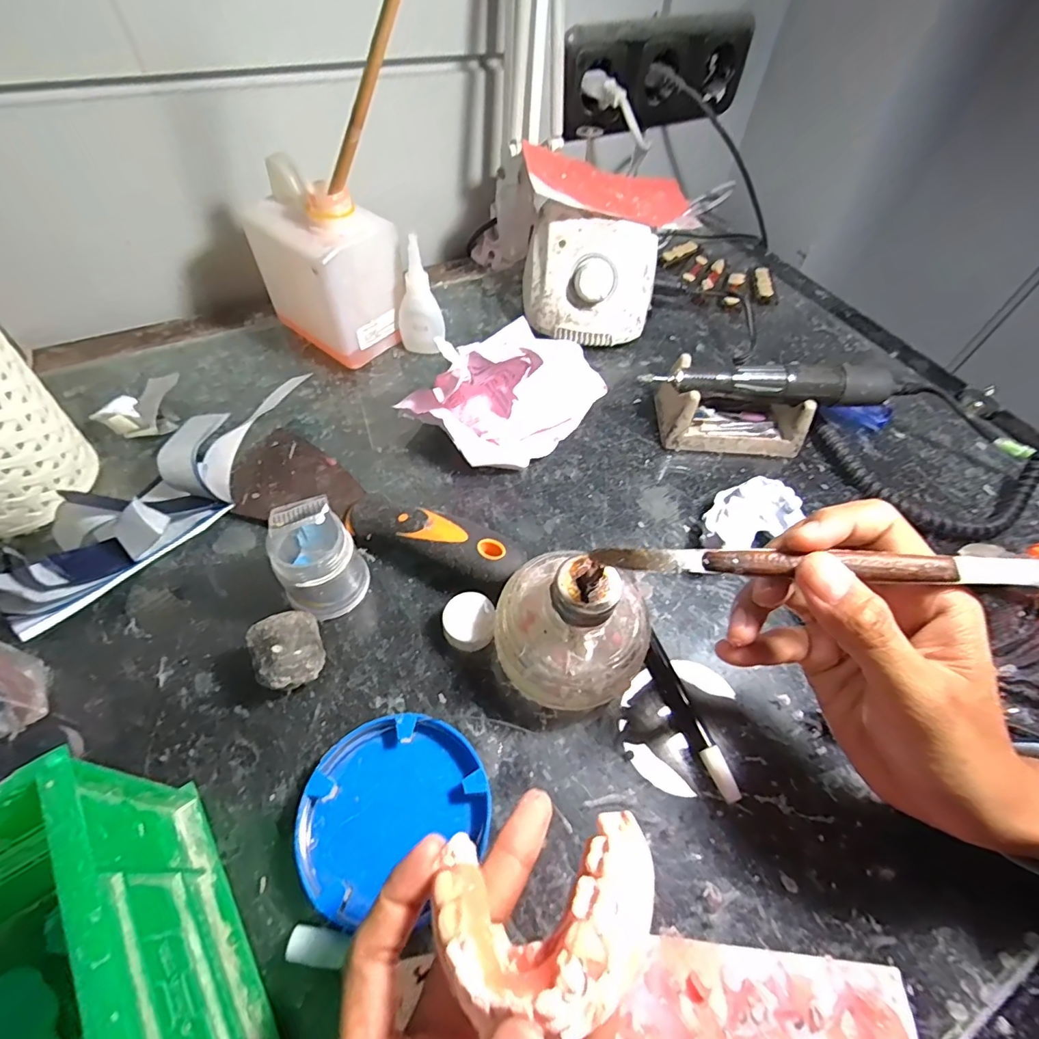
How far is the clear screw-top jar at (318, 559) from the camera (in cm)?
25.8
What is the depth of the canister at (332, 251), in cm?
37.0
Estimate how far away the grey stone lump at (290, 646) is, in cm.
24.6
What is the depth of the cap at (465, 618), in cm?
27.0
